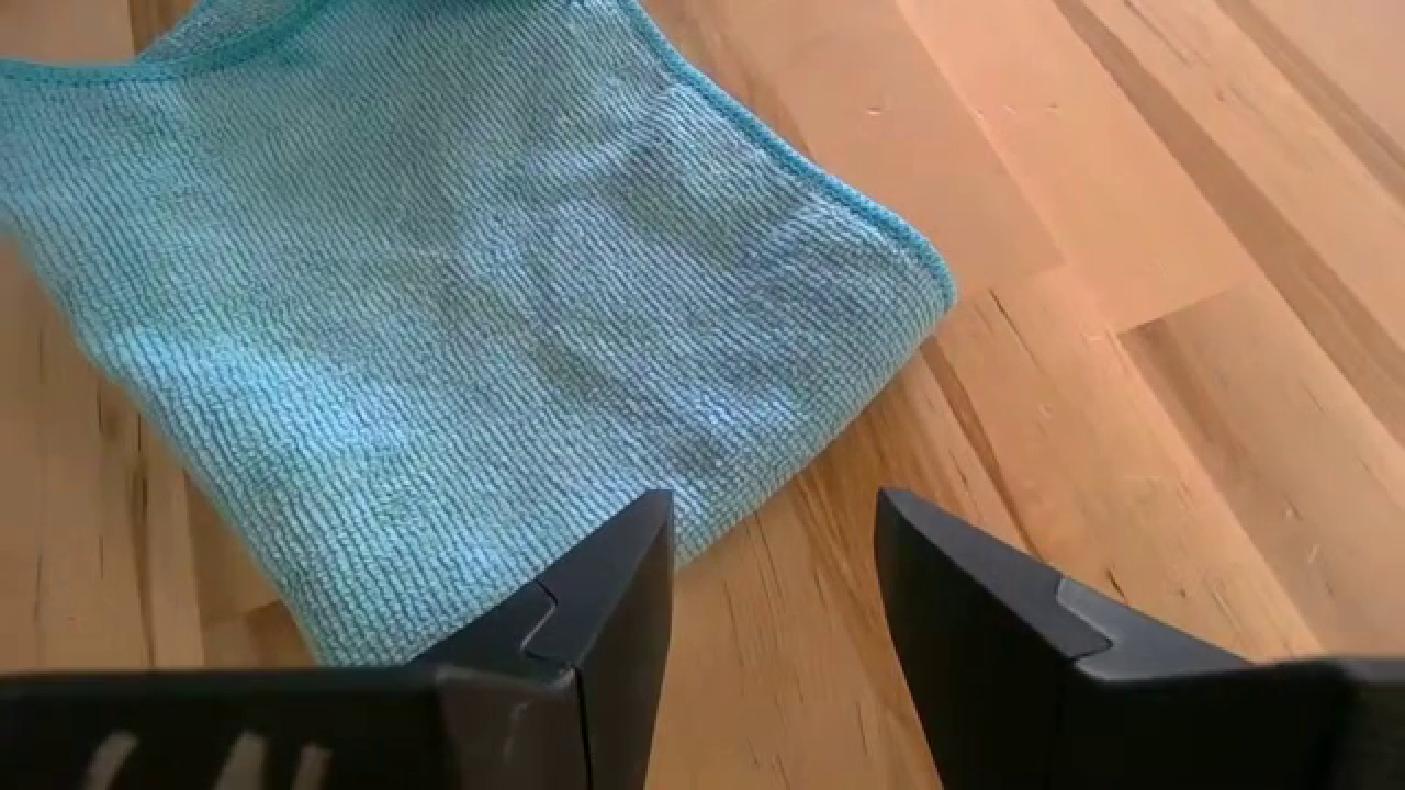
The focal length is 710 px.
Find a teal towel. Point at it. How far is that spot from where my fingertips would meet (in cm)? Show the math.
Where the fingertips would meet: pixel (780, 518), depth ≈ 10.9 cm
Teal towel: pixel (470, 286), depth ≈ 16.9 cm
Ahead = object depth - fingertip depth = 16.9 - 10.9 = 6.0 cm
Right of the fingertips ≈ -6.8 cm
Down from the fingertips ≈ -4.5 cm
Total distance = sqrt(ahead^2 + right^2 + down^2) = sqrt(6.0^2 + (-6.8)^2 + (-4.5)^2) = 10.1 cm
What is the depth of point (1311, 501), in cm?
15.9
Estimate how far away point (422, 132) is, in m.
0.18
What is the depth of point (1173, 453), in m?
0.16
